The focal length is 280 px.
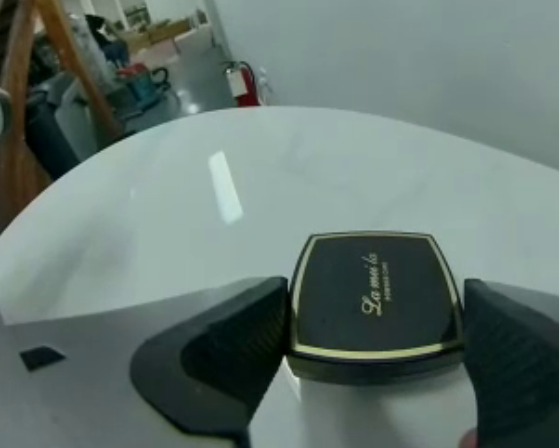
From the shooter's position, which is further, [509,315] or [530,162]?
[530,162]

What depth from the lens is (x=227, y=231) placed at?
0.682ft

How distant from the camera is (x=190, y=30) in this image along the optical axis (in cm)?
386.3

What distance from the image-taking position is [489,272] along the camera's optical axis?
12.4cm

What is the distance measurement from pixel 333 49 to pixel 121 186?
0.415 metres

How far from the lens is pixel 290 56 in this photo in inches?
28.20

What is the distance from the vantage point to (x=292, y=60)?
72.5 centimetres

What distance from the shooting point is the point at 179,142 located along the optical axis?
316 millimetres

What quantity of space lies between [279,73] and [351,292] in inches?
39.03

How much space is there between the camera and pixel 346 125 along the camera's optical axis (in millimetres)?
243

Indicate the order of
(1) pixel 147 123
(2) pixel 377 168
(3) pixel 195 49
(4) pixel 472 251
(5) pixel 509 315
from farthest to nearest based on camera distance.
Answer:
1. (3) pixel 195 49
2. (1) pixel 147 123
3. (2) pixel 377 168
4. (4) pixel 472 251
5. (5) pixel 509 315

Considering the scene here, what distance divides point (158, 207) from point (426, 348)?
0.228 meters

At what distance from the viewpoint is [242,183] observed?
9.30 inches

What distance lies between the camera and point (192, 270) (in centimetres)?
19.7

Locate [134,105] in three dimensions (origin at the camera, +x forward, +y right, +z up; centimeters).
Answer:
(257.5, -143.8, 102.8)

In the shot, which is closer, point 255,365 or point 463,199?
point 255,365

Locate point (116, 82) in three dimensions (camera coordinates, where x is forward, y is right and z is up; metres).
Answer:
(2.435, -1.608, 1.184)

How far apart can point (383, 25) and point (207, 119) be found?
254mm

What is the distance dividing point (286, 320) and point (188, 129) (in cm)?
28.7

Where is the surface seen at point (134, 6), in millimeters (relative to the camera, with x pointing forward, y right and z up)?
(3422, -2384, 2914)

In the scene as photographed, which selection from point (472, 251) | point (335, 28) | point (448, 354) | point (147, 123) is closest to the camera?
point (448, 354)

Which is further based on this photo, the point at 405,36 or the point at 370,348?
the point at 405,36

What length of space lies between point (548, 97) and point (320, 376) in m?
0.241
